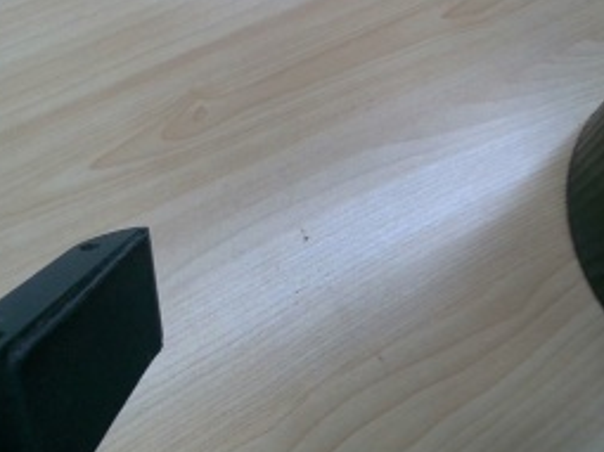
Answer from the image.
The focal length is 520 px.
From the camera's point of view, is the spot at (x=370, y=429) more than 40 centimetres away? no
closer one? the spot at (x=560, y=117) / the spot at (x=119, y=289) the spot at (x=119, y=289)
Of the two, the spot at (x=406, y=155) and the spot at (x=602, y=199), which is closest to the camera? the spot at (x=602, y=199)
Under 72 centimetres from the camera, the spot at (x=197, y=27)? yes
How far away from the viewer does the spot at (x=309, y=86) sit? about 29.1 centimetres
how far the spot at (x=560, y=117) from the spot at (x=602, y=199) about 7.1 centimetres
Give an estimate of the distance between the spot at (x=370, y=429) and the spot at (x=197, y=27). about 24.0 centimetres
